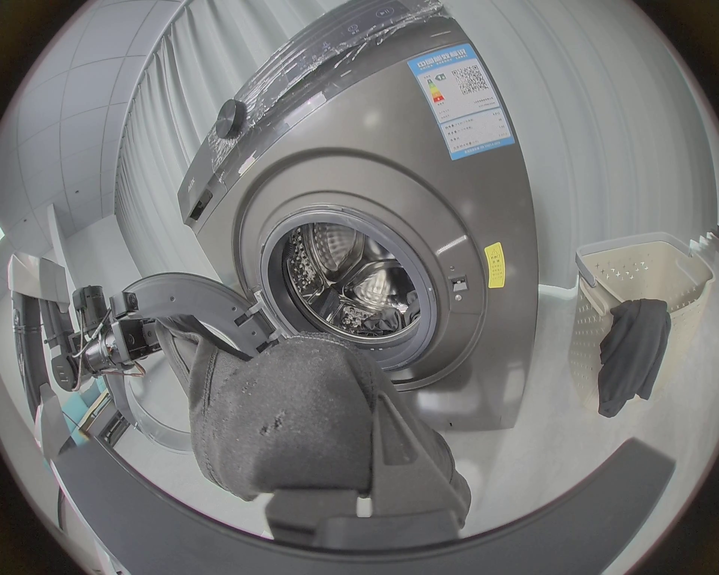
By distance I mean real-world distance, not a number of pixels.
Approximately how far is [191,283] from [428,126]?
0.452m

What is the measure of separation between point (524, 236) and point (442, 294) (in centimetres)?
12.2

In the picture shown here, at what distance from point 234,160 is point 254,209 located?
8.4 cm

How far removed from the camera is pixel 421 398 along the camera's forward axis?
0.373 metres

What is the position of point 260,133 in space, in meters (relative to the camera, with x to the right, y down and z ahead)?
(-0.130, -0.203, 0.196)

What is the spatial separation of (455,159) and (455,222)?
0.215 feet

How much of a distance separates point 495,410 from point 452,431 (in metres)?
0.156

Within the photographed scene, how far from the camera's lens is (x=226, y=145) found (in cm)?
21.4

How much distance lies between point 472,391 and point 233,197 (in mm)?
545

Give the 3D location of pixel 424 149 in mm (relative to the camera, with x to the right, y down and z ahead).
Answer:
(64, -135, 161)

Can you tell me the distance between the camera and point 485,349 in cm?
25.4

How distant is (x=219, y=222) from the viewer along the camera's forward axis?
314 millimetres

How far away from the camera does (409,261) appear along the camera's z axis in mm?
235

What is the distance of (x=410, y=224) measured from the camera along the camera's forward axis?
0.712 ft

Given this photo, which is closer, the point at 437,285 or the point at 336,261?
the point at 437,285

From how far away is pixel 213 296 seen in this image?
0.333 metres

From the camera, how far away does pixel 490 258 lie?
19.1cm

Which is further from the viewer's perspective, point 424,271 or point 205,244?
point 205,244

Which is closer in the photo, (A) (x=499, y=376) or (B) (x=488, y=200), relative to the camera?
(B) (x=488, y=200)

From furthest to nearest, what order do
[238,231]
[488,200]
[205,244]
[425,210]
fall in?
[205,244], [238,231], [425,210], [488,200]

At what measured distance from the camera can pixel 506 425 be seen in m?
0.340

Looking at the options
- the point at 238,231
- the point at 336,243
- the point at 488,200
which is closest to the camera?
the point at 488,200

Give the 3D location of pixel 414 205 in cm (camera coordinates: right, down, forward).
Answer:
(6.1, -9.2, 20.2)
